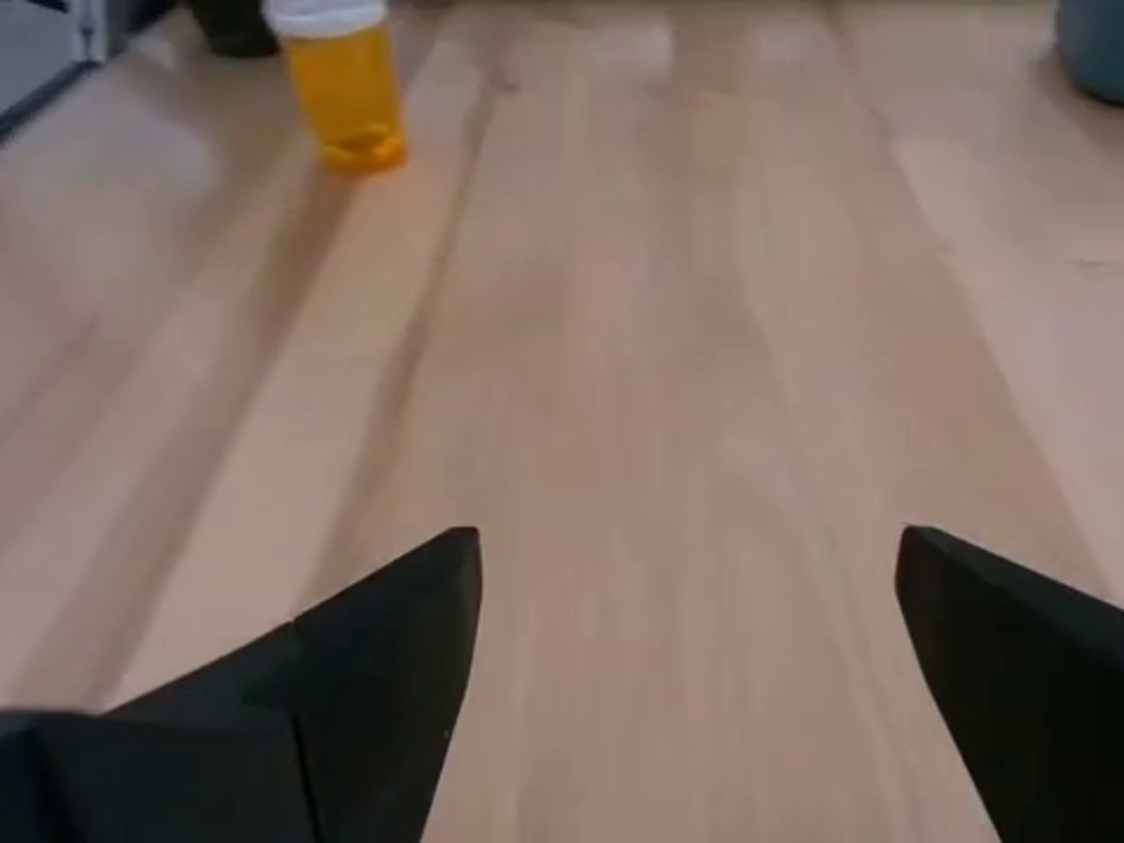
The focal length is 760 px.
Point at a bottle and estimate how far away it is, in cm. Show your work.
Position in the image: (359, 113)
Edges: (295, 91), (394, 74)
Apparent span = √((394 − 295)² + (91 − 74)²) = 100 px
True span ≈ 4.1 cm
Depth = focal length × true span ÷ apparent span = 760 × 4.1 ÷ 100 = 31.2 cm
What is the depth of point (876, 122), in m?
0.362
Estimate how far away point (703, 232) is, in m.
0.295
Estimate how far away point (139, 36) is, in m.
0.456
